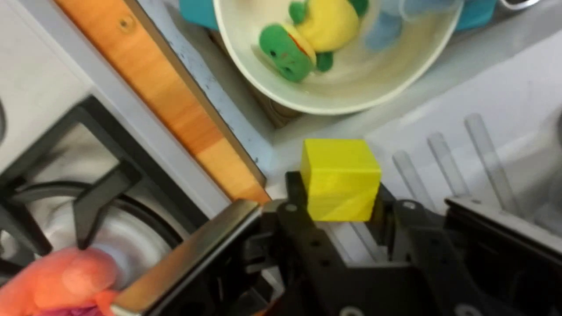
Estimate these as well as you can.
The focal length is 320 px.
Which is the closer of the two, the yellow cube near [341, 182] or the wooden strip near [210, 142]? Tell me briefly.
The yellow cube is nearer.
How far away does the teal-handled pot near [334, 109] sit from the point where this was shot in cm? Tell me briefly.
The teal-handled pot near [334, 109] sits about 18.1cm away.
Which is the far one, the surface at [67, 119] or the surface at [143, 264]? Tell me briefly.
Farther: the surface at [143, 264]
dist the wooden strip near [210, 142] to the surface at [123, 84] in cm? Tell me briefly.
Around 4.7cm.
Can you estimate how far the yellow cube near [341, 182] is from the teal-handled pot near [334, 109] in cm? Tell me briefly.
It comes to 5.7cm.
